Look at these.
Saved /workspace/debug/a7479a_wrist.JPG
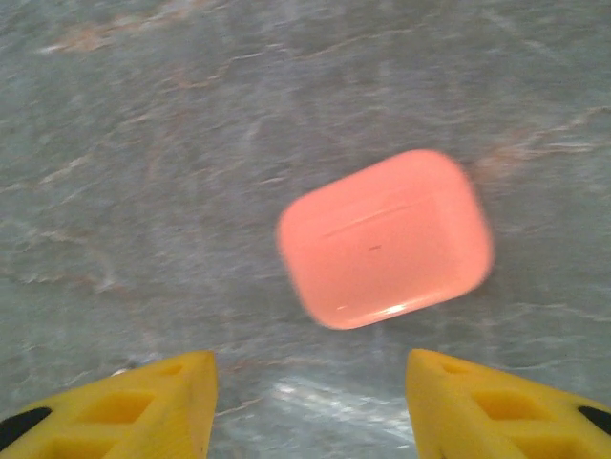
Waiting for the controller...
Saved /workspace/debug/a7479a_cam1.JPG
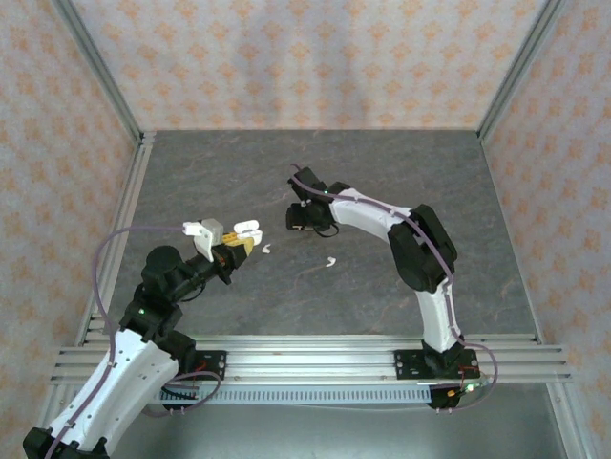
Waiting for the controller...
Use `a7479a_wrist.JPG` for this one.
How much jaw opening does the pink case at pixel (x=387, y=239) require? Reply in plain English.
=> I'd say 6.0 cm.
